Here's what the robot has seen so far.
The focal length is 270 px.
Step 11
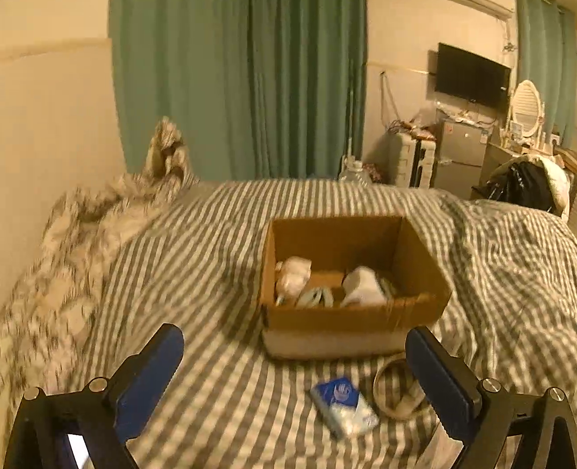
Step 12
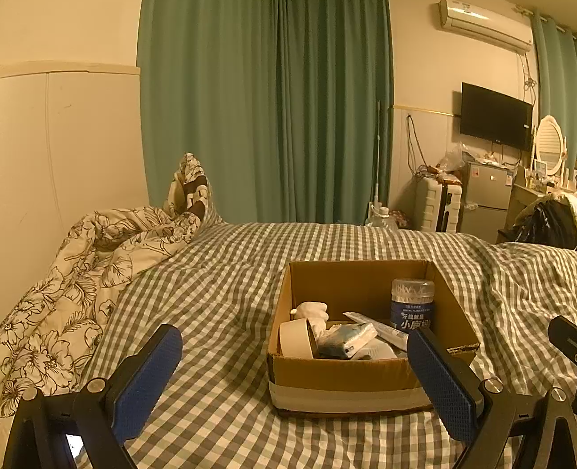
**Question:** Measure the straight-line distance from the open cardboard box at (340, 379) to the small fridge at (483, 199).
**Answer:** Somewhere around 77.3 inches.

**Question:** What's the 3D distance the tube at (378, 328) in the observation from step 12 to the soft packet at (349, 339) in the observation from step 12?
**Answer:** About 2.4 inches apart.

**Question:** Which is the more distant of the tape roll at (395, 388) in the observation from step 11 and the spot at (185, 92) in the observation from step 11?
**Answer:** That's the spot at (185, 92) in the observation from step 11.

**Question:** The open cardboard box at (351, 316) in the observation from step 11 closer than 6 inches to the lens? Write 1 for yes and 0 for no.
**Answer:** 0

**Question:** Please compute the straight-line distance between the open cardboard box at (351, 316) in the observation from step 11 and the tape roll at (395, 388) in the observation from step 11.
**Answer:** Looks like 4.9 inches.

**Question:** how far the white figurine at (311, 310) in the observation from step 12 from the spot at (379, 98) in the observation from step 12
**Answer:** ~84.8 inches

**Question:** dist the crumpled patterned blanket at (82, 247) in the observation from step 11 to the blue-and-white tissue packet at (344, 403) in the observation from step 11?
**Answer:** Roughly 21.2 inches in a straight line.

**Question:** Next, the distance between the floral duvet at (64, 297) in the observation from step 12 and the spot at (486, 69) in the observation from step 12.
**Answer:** The distance is about 110.2 inches.

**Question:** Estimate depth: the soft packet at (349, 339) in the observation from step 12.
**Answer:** The camera is 11.6 inches from the soft packet at (349, 339) in the observation from step 12.

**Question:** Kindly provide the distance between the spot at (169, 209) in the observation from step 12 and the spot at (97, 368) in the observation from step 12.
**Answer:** Close to 16.2 inches.

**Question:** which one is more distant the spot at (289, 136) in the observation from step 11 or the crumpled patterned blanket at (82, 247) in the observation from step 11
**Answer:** The spot at (289, 136) in the observation from step 11, it's more distant.

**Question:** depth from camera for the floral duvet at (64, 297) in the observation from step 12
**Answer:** I'd say 14.1 inches.

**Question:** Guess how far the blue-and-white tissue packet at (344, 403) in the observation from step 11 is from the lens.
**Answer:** Around 9.8 inches.

